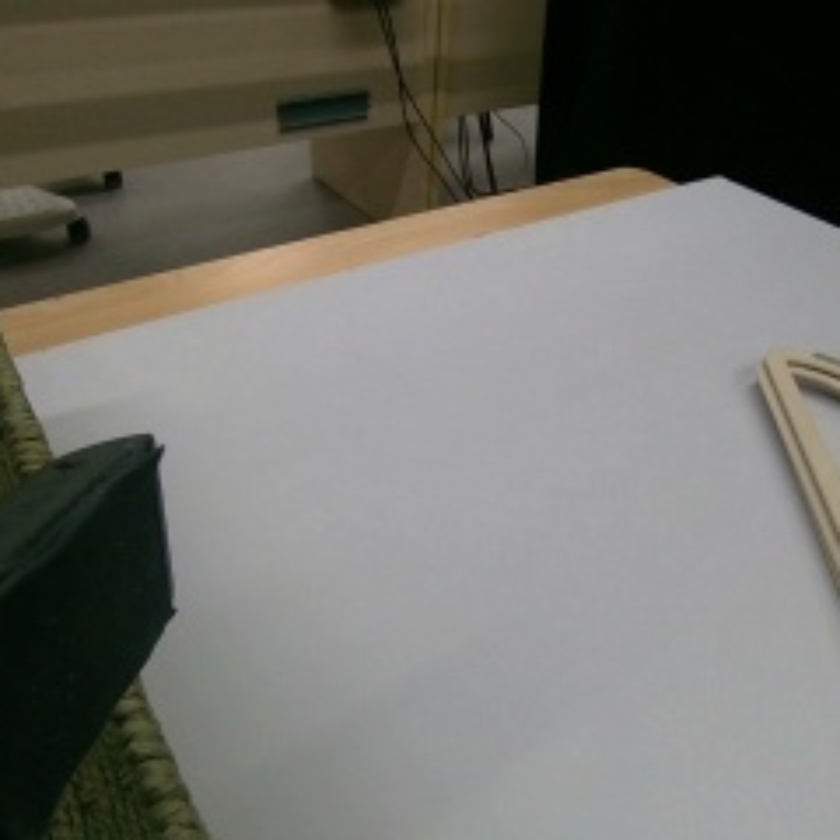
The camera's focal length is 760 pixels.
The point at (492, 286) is 0.000 metres above the tabletop.
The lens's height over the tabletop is 0.242 metres.
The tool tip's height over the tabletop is 0.169 metres.
